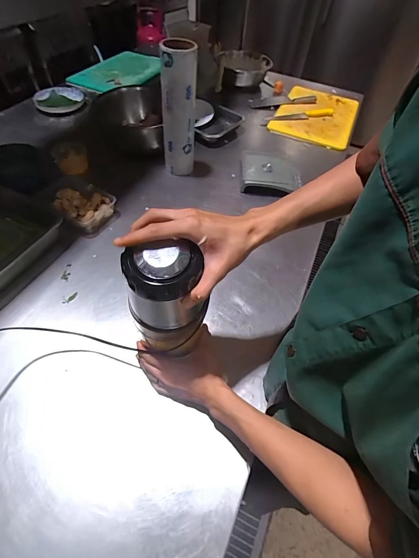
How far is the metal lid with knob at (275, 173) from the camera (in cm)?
88.0
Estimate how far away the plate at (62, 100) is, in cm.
106.8
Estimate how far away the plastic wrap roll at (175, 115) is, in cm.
77.1
